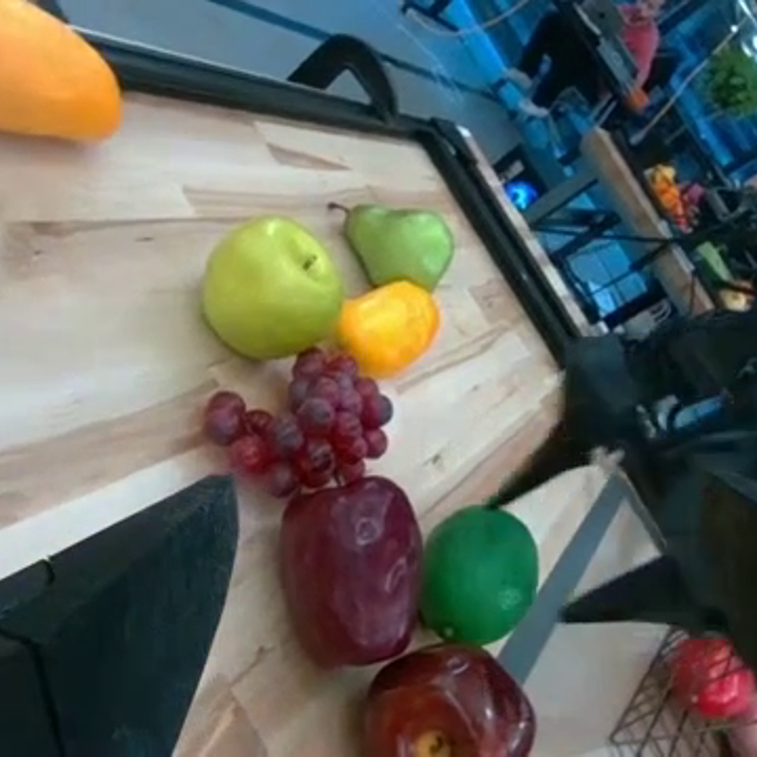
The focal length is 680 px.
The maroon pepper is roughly 7 centimetres across.
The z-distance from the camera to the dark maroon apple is 29 centimetres.
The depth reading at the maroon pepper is 30 centimetres.
